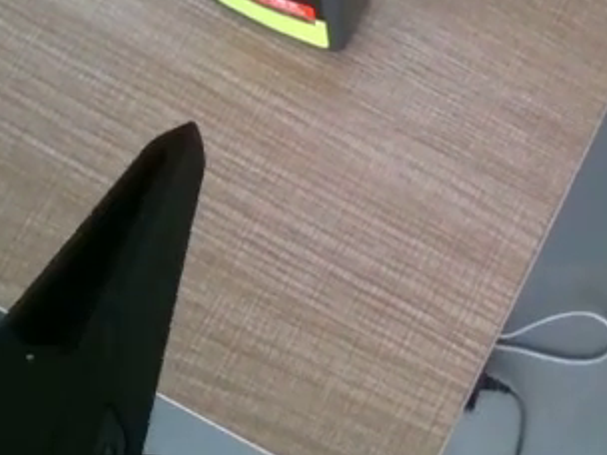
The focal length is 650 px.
Query: What is the distance between the camera and point (x=12, y=370)? Tell me briefly.
Result: Maybe 3.1 inches.
Query: Tell me the distance from the viewpoint to point (x=504, y=76). Tell me briefly.
Result: It's about 10.7 inches away.
Query: What's the depth of point (x=436, y=386) in this frame? Tell me briefly.
Result: The depth is 10.6 inches.
Query: Could you estimate how far point (x=450, y=48) is from the camera? Tell me briefly.
Result: Looks like 10.8 inches.
Query: What is the distance between the camera and point (x=544, y=212)? Tell me briefly.
Result: The camera is 10.7 inches from point (x=544, y=212).
Query: Depth to point (x=438, y=252), please. Tell me briefly.
Result: Looks like 10.7 inches.
Query: Find the depth of point (x=532, y=120). Tell me briefly.
Result: Somewhere near 10.7 inches.
